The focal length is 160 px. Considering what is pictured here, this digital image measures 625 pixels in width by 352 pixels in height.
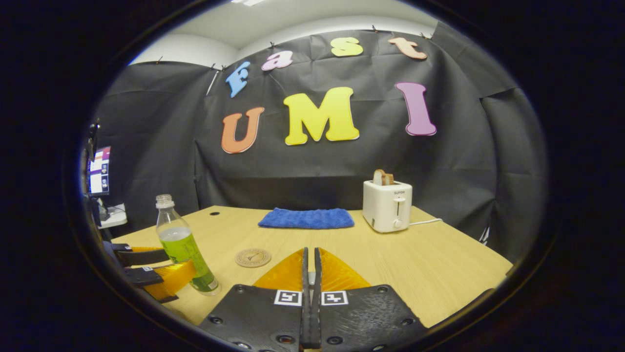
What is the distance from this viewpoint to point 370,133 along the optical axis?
0.617 meters

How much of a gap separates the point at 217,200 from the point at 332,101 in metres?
0.949

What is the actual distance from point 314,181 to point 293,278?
0.619 meters

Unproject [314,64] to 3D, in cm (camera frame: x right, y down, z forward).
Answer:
(-0.1, -76.9, 66.7)

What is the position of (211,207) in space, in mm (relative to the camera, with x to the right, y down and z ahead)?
(-627, 187, 779)

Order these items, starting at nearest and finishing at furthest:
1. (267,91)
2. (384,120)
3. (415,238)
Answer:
1. (415,238)
2. (384,120)
3. (267,91)

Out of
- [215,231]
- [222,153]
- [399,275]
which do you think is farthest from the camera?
[222,153]

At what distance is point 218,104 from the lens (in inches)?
33.25

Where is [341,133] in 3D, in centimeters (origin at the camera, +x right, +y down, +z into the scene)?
(12.1, -23.6, 65.9)

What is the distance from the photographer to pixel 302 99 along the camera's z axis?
0.699 m

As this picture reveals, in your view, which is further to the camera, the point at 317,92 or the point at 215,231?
the point at 317,92

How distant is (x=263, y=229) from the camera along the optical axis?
509 mm

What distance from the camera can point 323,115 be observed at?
0.676m

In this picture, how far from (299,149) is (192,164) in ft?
2.600

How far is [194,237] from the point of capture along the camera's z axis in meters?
0.376

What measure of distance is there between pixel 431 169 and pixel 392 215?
36.5 cm

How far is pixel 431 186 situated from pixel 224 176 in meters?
1.101

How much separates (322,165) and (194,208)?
3.080 ft

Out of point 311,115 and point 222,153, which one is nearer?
point 311,115

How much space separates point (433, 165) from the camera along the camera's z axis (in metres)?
0.539

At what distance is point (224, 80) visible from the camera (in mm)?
838

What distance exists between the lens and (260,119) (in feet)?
2.523

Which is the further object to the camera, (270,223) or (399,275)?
(270,223)
